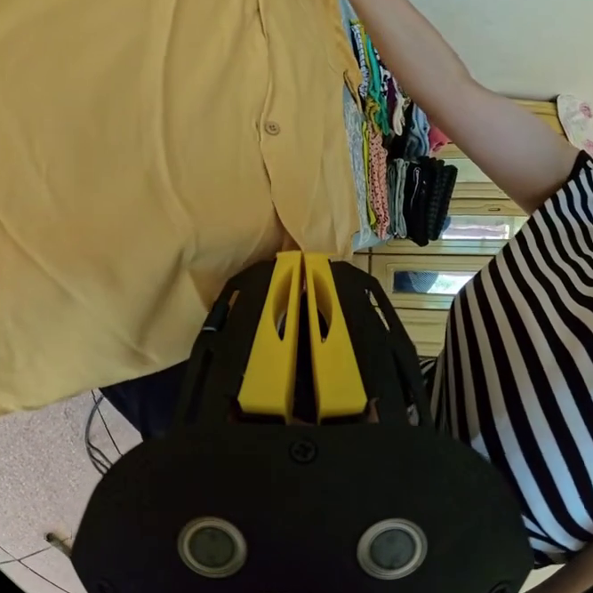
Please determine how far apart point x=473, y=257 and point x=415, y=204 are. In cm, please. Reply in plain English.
Point x=415, y=204 lies at a distance from point x=473, y=257 of about 85.3 cm.
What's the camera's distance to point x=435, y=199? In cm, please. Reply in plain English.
The distance between the lens and point x=435, y=199 is 106.7 cm.
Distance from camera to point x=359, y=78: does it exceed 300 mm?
Yes
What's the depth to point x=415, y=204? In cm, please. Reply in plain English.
The camera is separated from point x=415, y=204 by 111.9 cm.
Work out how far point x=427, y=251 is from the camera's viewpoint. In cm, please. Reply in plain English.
Point x=427, y=251 lies at roughly 169.0 cm from the camera.
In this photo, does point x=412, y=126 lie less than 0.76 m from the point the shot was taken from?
No
